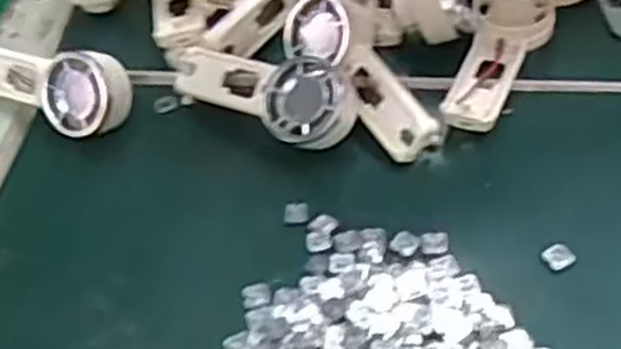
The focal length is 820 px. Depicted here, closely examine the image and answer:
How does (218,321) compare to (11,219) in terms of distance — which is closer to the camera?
(218,321)

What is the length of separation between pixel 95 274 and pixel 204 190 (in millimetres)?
60

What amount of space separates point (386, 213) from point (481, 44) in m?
0.105

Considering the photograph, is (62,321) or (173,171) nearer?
(62,321)

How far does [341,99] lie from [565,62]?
0.114m

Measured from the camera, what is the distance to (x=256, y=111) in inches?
15.10

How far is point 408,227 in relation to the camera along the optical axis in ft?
1.154

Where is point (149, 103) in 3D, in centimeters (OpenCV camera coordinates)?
(-8.1, -3.6, 41.7)

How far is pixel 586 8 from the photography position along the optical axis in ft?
1.379

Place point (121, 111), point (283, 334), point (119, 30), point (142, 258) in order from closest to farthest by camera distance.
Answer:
point (283, 334) → point (142, 258) → point (121, 111) → point (119, 30)

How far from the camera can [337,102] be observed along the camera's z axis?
14.80 inches

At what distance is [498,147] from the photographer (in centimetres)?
37.7

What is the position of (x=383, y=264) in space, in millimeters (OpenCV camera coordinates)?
(30, 37, 340)

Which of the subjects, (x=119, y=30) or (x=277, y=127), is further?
(x=119, y=30)

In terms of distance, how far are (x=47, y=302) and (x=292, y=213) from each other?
0.110 meters

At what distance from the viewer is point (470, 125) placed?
37.1 cm

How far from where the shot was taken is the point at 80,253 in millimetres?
367

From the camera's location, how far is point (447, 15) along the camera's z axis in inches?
15.70

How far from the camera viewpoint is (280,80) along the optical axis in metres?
0.376

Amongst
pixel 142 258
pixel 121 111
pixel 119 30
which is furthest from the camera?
pixel 119 30

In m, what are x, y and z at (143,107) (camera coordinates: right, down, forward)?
(-0.084, -0.034, 0.416)

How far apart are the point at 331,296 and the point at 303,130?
79 mm

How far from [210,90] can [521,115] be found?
14.9 cm
